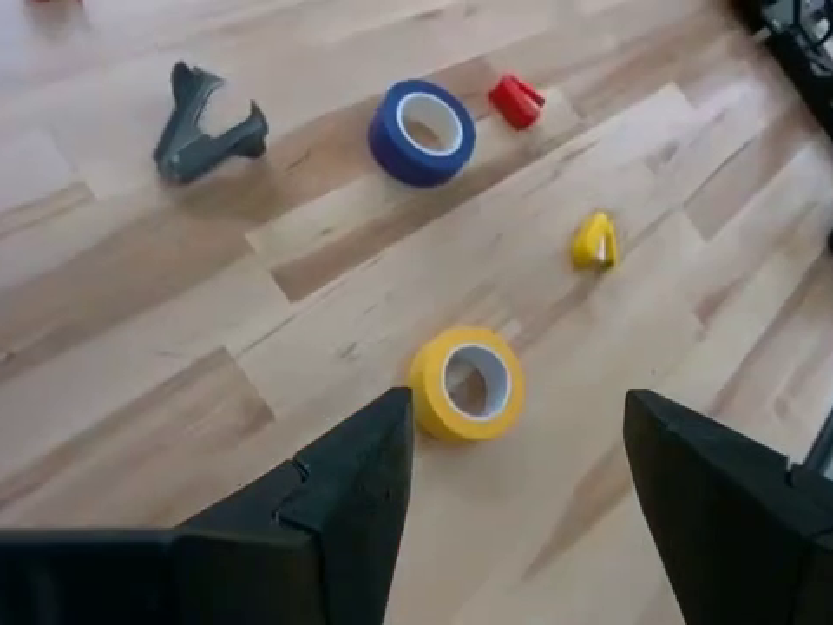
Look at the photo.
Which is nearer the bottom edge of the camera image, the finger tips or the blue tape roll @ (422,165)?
the finger tips
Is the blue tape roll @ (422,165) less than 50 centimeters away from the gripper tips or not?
yes
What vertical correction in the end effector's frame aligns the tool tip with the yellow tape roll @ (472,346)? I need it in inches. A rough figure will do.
down by 3
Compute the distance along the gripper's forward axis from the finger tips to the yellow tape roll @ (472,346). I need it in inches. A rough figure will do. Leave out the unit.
8
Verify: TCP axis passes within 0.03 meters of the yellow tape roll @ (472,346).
no
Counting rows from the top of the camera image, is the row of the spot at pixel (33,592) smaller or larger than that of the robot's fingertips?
larger
